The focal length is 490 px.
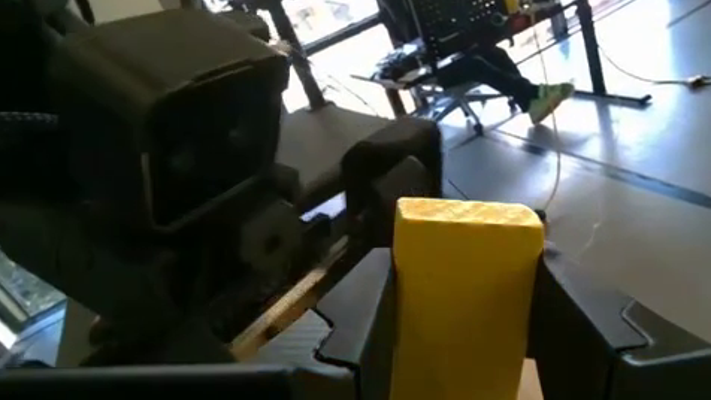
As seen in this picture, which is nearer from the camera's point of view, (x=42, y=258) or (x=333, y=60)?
(x=42, y=258)

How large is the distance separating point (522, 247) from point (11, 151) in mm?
153

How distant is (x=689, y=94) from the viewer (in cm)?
269.3

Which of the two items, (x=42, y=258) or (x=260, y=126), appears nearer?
(x=260, y=126)

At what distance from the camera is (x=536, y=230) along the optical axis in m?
0.093

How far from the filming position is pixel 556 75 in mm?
3586

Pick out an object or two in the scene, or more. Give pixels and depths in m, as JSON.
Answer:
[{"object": "yellow bar", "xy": [463, 285], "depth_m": 0.097}]

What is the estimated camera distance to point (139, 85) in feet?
0.389

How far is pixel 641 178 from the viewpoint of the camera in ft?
7.259

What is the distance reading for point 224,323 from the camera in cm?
14.7

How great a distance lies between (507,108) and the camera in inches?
139.13

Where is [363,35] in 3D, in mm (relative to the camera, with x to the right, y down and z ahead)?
(77, -1348, 3927)

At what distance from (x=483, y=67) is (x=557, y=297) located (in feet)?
8.720

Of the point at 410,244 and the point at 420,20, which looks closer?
the point at 410,244

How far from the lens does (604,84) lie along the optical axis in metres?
3.154

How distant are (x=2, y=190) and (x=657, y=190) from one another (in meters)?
2.442

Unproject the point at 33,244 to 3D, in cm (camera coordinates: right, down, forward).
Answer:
(-10.4, 1.4, 17.0)

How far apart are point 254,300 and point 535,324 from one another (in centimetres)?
9.0
